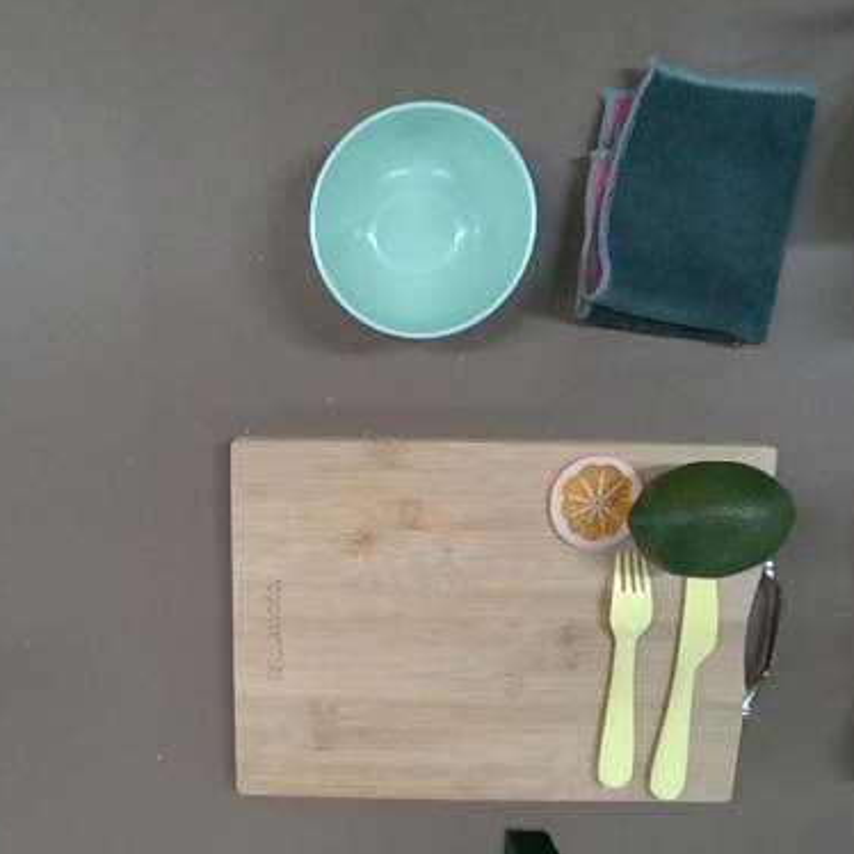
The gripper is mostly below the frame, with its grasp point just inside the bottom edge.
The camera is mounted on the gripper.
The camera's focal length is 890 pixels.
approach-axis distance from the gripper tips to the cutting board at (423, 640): 15.6 inches
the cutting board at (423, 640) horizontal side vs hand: right
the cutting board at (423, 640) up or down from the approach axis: down
